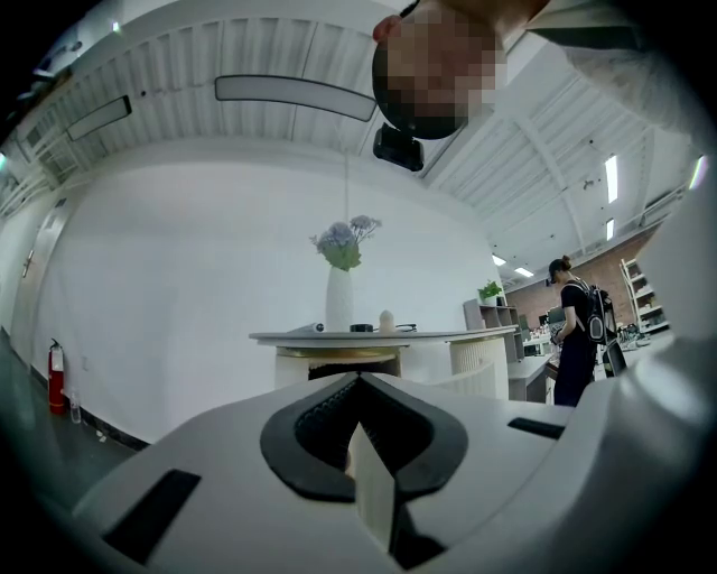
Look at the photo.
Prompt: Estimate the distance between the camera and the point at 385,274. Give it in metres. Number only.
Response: 1.12

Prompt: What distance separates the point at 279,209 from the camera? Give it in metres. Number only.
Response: 0.99

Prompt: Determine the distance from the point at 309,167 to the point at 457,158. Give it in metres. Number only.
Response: 1.72

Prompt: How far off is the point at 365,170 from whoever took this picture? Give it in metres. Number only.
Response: 1.43

